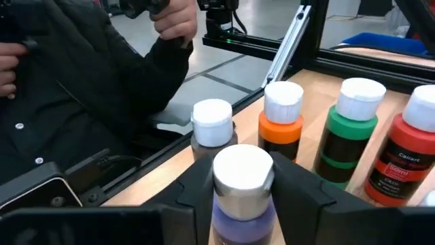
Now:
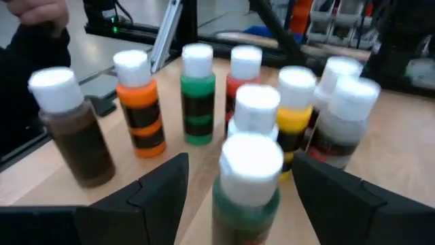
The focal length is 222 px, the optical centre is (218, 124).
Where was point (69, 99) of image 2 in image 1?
[222, 134]
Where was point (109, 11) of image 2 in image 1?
[227, 24]
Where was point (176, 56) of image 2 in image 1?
[292, 72]
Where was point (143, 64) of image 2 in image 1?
[295, 100]
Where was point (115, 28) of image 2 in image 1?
[228, 40]
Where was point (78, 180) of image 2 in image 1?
hidden
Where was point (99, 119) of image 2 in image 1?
hidden
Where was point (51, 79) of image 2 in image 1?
[210, 113]
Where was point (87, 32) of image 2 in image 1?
[204, 43]
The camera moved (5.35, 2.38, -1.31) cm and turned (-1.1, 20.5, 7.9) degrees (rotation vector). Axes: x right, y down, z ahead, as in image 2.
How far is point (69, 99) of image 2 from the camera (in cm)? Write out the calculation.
Same point in image 1: (222, 134)
Lens distortion: small
Without the rotation = (222, 134) rotated by (1.1, -20.5, -7.9) degrees = (141, 135)
Disparity in x = 141 - 69 = 72 px
Pixels from centre = 141 - 218 = -77 px
Depth = (focal length · move right - pixels from centre · move ahead) / disparity = (222 · 5.35 - (-77) · (-1.31)) / 72 = (1187.7 - 100.87) / 72 = 1086.83 / 72 = 15.1 cm
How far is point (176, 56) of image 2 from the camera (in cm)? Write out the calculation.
Same point in image 1: (292, 72)
Lens distortion: small
Without the rotation = (292, 72) rotated by (1.1, -20.5, -7.9) degrees = (203, 66)
Disparity in x = 203 - 176 = 27 px
Pixels from centre = 203 - 218 = -15 px
Depth = (focal length · move right - pixels from centre · move ahead) / disparity = (222 · 5.35 - (-15) · (-1.31)) / 27 = (1187.7 - 19.65) / 27 = 1168.05 / 27 = 43.3 cm
